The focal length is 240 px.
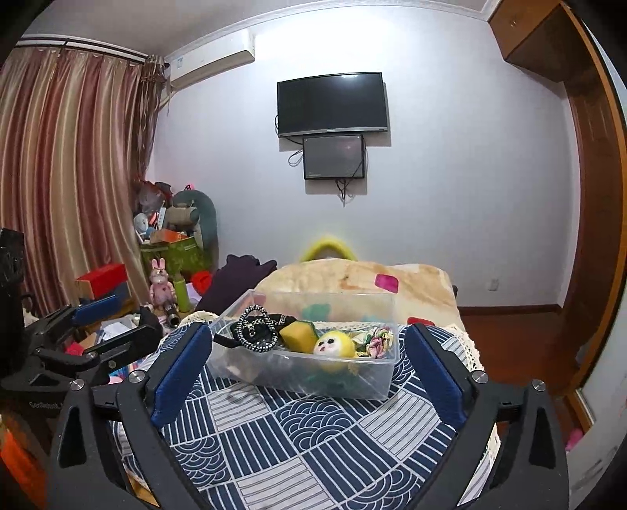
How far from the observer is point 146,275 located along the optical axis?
135.1 centimetres

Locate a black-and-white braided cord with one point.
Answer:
[255,332]

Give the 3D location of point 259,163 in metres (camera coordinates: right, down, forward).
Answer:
(-0.291, -0.601, 1.386)

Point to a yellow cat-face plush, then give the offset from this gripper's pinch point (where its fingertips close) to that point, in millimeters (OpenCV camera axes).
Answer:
(333,347), offset (23, 44, 86)

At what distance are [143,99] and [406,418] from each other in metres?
2.175

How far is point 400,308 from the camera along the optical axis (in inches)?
22.80

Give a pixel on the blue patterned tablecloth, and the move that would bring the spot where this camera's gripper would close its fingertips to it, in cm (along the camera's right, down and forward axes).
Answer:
(306, 432), offset (-0.2, 12.1, 5.5)

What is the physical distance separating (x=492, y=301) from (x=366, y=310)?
146.8cm

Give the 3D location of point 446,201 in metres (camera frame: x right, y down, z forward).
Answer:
(0.778, -0.333, 1.169)

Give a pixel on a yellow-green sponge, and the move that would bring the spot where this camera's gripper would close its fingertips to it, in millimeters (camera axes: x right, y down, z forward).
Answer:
(298, 336), offset (-10, 39, 108)

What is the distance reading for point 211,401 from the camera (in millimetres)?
225

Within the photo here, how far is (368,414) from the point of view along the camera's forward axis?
0.195m

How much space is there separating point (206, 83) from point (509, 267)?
241.1 cm

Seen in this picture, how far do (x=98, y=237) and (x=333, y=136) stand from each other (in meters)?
1.546

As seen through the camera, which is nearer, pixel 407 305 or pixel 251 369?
pixel 251 369

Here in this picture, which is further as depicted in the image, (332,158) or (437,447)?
(332,158)

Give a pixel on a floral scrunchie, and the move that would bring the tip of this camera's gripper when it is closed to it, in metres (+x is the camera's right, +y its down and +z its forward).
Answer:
[378,339], offset (0.066, 0.037, 0.082)

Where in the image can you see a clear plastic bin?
(251, 363)

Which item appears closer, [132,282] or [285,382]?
[285,382]

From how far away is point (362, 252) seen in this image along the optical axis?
1.381 meters

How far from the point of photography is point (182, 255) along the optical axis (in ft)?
4.344

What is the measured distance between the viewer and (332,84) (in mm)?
1084

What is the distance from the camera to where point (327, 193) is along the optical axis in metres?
1.338
